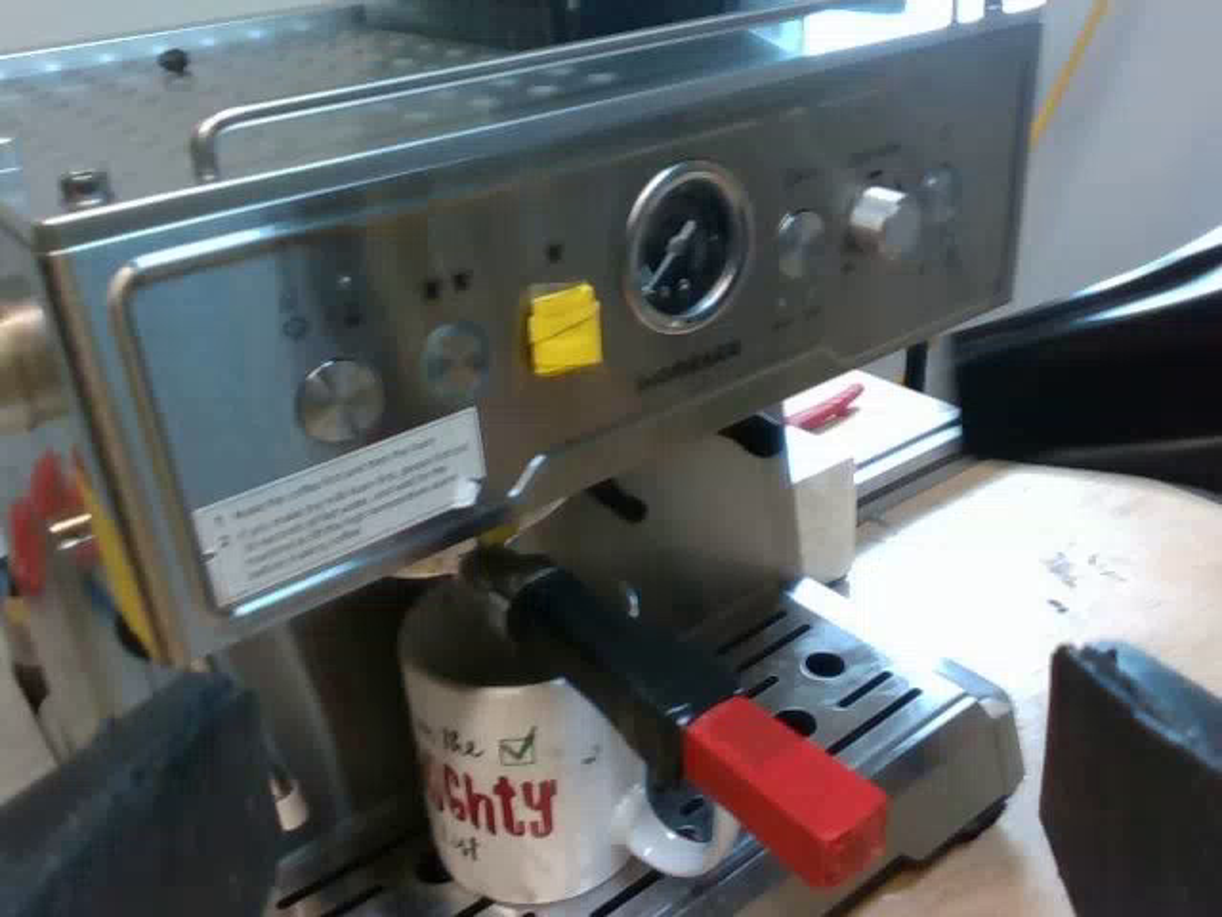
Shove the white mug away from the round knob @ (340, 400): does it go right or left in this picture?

Right.

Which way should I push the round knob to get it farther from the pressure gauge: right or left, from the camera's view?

Left.

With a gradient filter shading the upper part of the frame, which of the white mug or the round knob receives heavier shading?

The round knob.

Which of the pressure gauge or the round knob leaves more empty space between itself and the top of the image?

The round knob.

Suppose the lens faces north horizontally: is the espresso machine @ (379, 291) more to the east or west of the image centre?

West.

